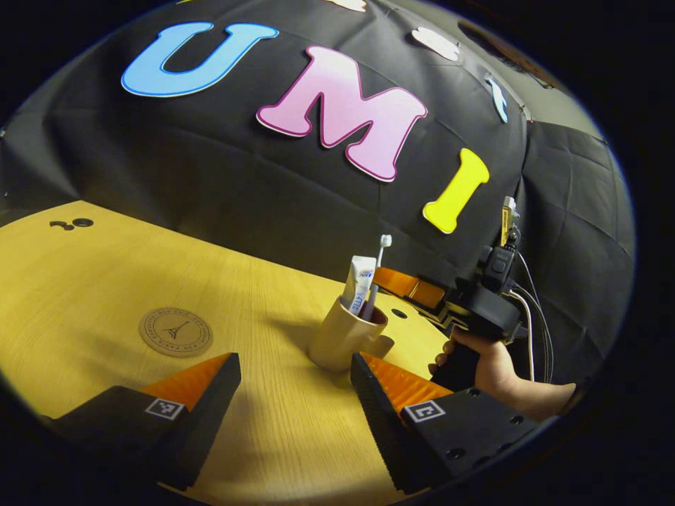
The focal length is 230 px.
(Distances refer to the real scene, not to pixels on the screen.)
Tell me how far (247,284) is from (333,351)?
0.21 metres

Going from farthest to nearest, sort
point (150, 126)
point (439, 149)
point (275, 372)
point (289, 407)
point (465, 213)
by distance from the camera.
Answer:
point (465, 213) → point (439, 149) → point (150, 126) → point (275, 372) → point (289, 407)

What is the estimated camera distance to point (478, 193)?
0.61 metres

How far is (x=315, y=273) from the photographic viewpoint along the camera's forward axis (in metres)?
0.58

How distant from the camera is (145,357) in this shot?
0.14 metres

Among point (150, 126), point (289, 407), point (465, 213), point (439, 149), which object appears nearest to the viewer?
point (289, 407)

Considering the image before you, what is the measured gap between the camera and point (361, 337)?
0.854 ft

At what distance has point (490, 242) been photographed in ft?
2.44

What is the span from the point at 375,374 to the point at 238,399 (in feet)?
0.49

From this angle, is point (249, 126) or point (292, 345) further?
point (249, 126)

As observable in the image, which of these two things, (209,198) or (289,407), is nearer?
(289,407)

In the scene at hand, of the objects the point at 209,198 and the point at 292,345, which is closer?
the point at 292,345

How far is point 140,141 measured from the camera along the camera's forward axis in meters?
0.27

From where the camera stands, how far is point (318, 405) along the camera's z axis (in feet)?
0.66

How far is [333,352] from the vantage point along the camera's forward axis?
0.27 meters

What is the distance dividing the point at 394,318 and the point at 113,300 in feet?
1.99

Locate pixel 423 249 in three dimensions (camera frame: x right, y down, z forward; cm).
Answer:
(25.4, -1.4, 62.8)

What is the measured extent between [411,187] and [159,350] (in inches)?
23.57

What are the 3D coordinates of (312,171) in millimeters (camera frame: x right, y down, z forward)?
(-47, -194, 440)

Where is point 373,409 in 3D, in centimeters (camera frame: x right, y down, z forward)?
(2.4, 9.3, 9.2)

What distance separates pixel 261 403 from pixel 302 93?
0.57 metres

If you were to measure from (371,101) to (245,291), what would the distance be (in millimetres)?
521

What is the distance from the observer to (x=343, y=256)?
56.7cm
